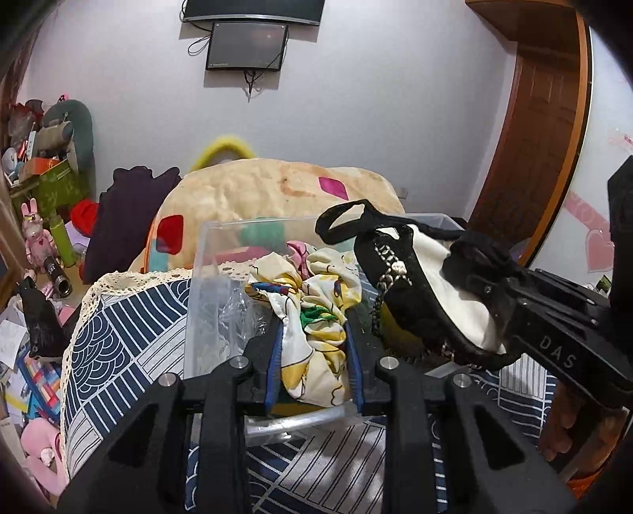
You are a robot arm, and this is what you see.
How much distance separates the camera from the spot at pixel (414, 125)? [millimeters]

About 1416 millimeters from the camera.

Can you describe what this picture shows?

A black gripper holds a colourful patterned cloth over a clear plastic bin on a navy and white patterned cover, with another gripper holding a black and white item nearby in a cluttered room.

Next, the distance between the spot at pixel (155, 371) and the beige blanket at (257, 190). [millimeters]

It comes to 497 millimeters.

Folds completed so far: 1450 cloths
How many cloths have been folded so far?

So far, 1450 cloths have been folded.

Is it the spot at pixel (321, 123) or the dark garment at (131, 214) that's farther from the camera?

That's the spot at pixel (321, 123).

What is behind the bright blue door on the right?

The door is brown, not blue

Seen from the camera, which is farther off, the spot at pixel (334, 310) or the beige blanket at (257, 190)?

The beige blanket at (257, 190) is farther.

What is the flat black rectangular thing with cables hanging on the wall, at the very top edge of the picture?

A screen, likely a TV

